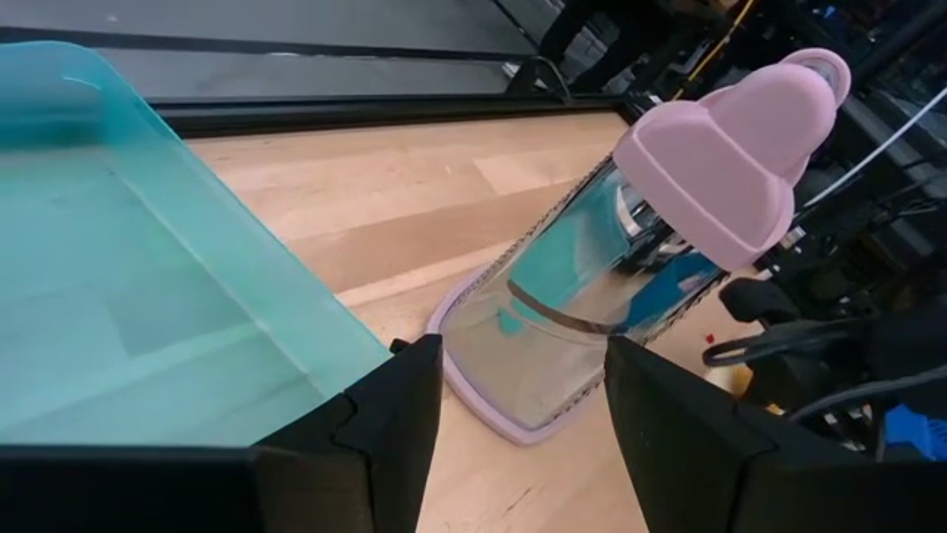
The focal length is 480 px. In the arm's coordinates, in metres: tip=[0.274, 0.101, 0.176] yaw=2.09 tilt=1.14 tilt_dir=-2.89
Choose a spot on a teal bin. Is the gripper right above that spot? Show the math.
Teal bin: at (133, 296)
Spot straight below the gripper: (311, 532)
Error right in the image ~ -0.119 m
Error up in the image ~ 0.100 m
Image right, in the arm's axes = (cos(yaw), sin(yaw)) = (cos(2.09), sin(2.09)) = (-0.496, 0.868)
Image up, in the arm's axes = (-sin(yaw), cos(yaw)) = (-0.868, -0.496)
Move = error right * image right + error up * image up = -0.119 * (-0.496, 0.868) + 0.100 * (-0.868, -0.496) = (-0.028, -0.153) m
Goal = tip + move = (0.274, 0.101) + (-0.028, -0.153) = (0.246, -0.052) m
Distance to move = sqrt((-0.028)**2 + (-0.153)**2) = 0.156 m
Lined up (within 0.02 m)? 0.156 >= 0.02, so no
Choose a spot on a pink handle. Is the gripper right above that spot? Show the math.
Pink handle: at (728, 148)
Spot straight below the gripper: (311, 532)
Error right in the image ~ 0.080 m
Error up in the image ~ 0.096 m
Image right, in the arm's axes = (cos(yaw), sin(yaw)) = (cos(2.09), sin(2.09)) = (-0.496, 0.868)
Image up, in the arm's axes = (-sin(yaw), cos(yaw)) = (-0.868, -0.496)
Move = error right * image right + error up * image up = 0.080 * (-0.496, 0.868) + 0.096 * (-0.868, -0.496) = (-0.123, 0.022) m
Goal = tip + move = (0.274, 0.101) + (-0.123, 0.022) = (0.151, 0.123) m
Distance to move = sqrt((-0.123)**2 + 0.022**2) = 0.125 m
Lined up (within 0.02 m)? 0.125 >= 0.02, so no
